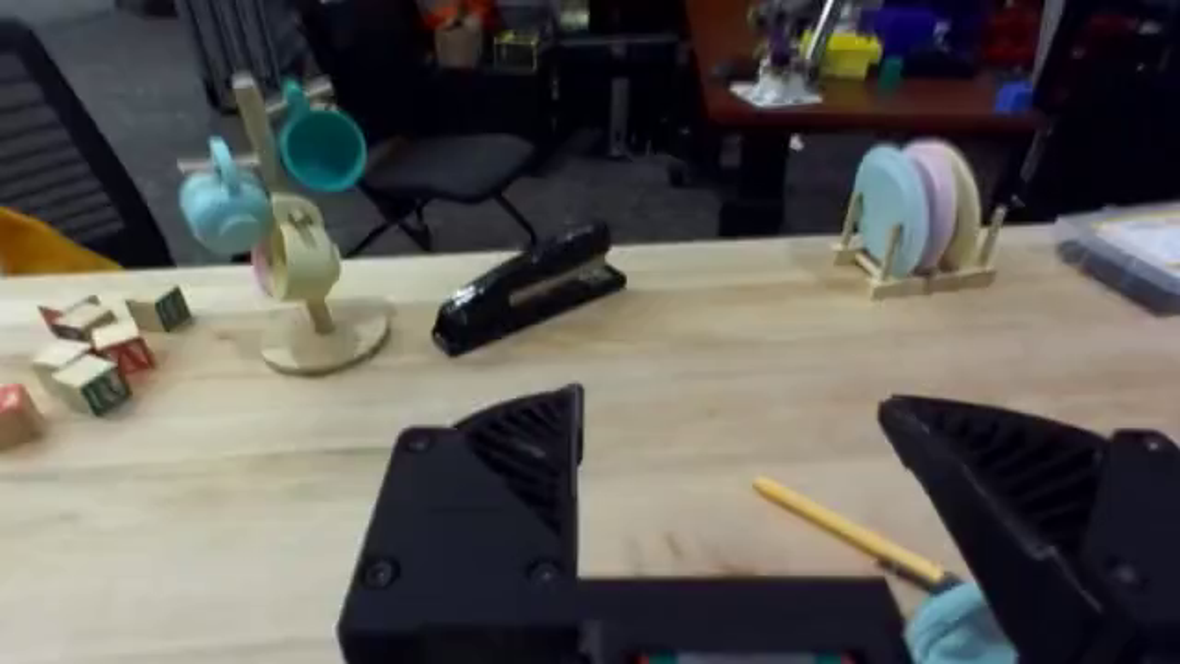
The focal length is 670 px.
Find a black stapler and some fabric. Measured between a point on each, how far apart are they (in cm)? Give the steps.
Black stapler: at (559, 275), depth ≈ 59.2 cm
Fabric: at (39, 251), depth ≈ 102.3 cm
Offset across the image ≈ 81.1 cm
Depth offset = 102.3 − 59.2 = 43.1 cm
Total distance = √(offset across the image² + depth offset²) = √(81.1² + 43.1²) = 91.8 cm
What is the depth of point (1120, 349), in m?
0.54
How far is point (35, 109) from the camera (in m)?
1.10
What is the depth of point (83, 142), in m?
1.15
